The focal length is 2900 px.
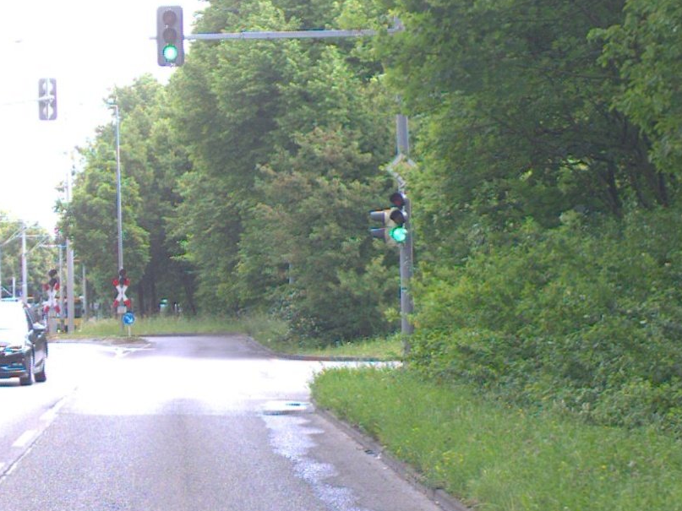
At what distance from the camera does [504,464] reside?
2047cm

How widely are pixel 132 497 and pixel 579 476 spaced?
4747mm

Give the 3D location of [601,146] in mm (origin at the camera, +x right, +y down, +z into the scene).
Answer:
(3770, -1563, 42266)

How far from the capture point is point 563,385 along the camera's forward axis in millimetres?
26955

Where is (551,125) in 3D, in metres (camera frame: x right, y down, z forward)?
(2.63, -1.62, 36.51)

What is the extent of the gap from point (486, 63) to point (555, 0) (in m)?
1.66

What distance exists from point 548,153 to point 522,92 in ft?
22.3

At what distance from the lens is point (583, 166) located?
43113mm

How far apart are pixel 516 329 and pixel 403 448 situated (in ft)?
16.6

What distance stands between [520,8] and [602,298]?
17.7 feet

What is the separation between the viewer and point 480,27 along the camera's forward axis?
31.2 meters

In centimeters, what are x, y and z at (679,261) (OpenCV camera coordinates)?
(314, 5, 2710)

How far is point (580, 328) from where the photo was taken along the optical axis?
2763 cm

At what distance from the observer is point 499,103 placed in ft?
105

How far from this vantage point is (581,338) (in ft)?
90.2

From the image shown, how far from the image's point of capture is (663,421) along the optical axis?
22725 millimetres

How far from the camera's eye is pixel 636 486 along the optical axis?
17.3 meters

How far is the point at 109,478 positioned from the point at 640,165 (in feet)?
63.8
